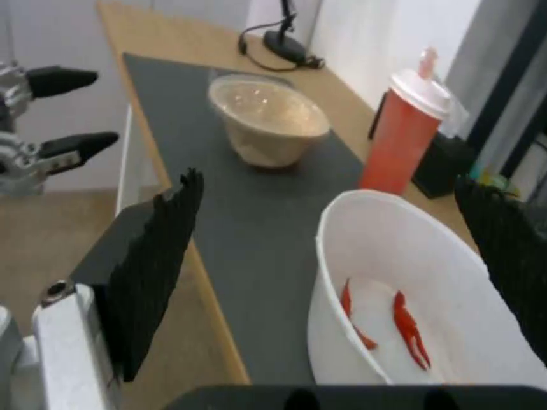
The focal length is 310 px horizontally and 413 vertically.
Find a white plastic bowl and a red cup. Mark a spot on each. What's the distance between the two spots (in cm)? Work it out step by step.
White plastic bowl: pixel (379, 241), depth ≈ 40.0 cm
Red cup: pixel (417, 104), depth ≈ 38.9 cm
Difference in the image plane ≈ 13.9 cm
Depth difference = 40.0 - 38.9 = 1.1 cm
Distance = sqrt(difference in the image plane^2 + depth difference^2) = sqrt(13.9^2 + 1.1^2) = 13.9 cm
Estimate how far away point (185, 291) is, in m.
1.233
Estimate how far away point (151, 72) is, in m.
0.597
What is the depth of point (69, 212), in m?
1.282
